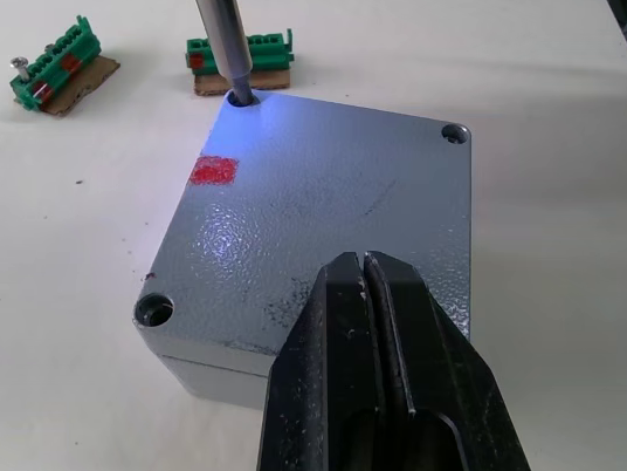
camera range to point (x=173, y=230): 110 millimeters.
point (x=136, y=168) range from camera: 190 millimeters.
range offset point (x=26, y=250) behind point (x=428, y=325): 97 millimeters.
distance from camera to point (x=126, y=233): 173 millimeters.
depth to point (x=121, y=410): 140 millimeters.
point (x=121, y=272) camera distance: 164 millimeters.
